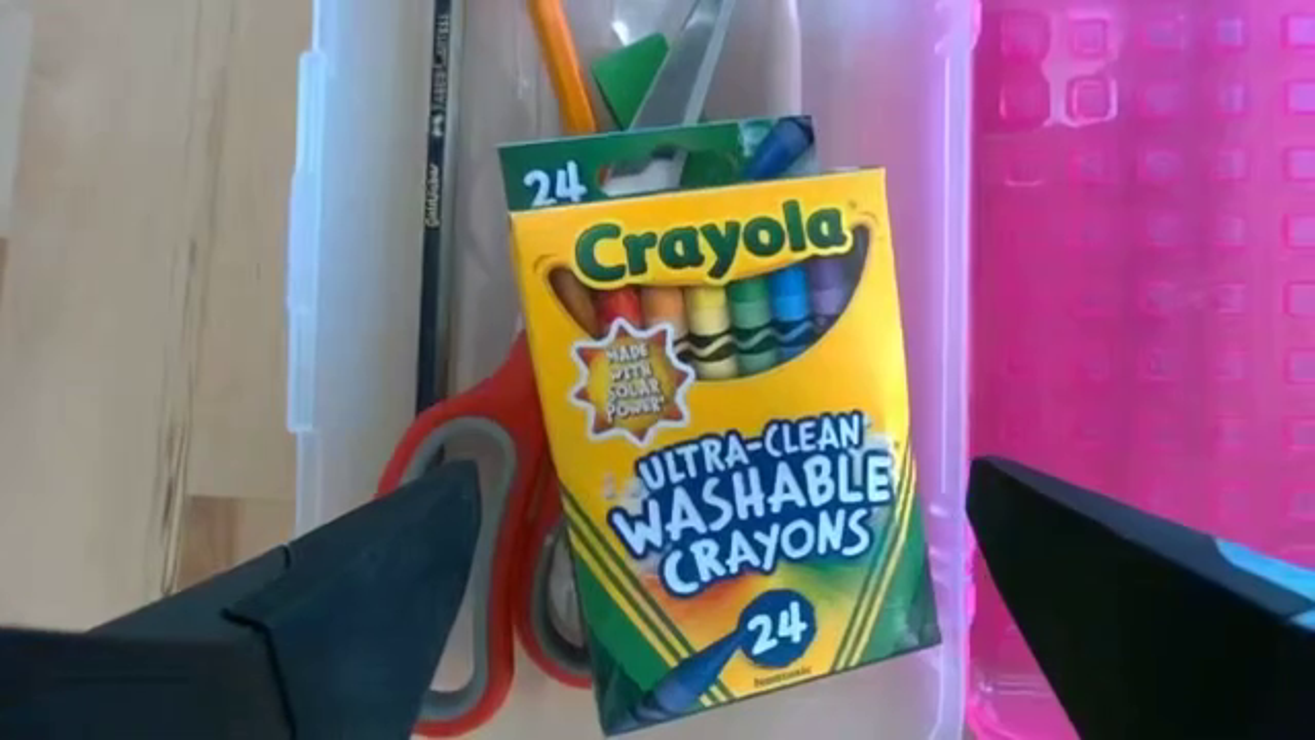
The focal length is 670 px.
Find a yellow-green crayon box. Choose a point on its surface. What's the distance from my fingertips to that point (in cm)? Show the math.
Where the fingertips would meet: at (733, 487), depth ≈ 10.9 cm
Yellow-green crayon box: at (736, 469), depth ≈ 12.1 cm
Ahead = object depth - fingertip depth = 12.1 - 10.9 = 1.2 cm
Right of the fingertips ≈ 0.2 cm
Down from the fingertips ≈ -0.1 cm
Straight-line distance = sqrt(ahead^2 + right^2 + down^2) = sqrt(1.2^2 + 0.2^2 + (-0.1)^2) = 1.2 cm
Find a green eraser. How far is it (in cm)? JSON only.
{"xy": [627, 68], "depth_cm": 16.0}
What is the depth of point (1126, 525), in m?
0.08
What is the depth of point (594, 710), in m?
0.16
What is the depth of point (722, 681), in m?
0.12
